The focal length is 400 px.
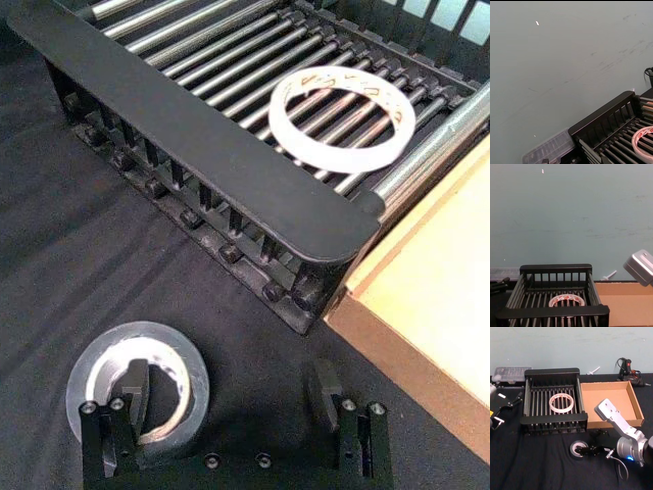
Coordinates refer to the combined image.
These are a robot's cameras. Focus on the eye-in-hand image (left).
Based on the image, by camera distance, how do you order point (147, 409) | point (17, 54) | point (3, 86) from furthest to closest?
1. point (17, 54)
2. point (3, 86)
3. point (147, 409)

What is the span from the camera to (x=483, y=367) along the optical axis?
0.666ft

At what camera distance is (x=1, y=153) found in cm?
26.5

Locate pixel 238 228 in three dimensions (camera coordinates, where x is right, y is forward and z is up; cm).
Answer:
(-0.4, 21.2, 0.8)

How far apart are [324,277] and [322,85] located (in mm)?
186

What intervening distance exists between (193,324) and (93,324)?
0.052m

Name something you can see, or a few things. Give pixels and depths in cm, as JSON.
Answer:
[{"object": "silver tape", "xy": [192, 359], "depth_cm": 17.3}]

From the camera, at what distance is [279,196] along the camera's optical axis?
143 millimetres

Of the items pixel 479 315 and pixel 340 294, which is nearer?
pixel 340 294

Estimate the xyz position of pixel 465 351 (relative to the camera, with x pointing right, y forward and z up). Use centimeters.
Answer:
(11.0, 20.7, -5.3)

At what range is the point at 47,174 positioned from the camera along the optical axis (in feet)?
0.842

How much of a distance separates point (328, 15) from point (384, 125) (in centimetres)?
13.4

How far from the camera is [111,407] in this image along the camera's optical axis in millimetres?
149

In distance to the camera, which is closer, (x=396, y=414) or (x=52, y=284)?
(x=396, y=414)

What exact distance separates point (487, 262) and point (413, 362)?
100 millimetres

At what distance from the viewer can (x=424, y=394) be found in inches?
7.21

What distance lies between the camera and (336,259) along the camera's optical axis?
0.425 ft

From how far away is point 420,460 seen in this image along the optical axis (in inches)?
7.03
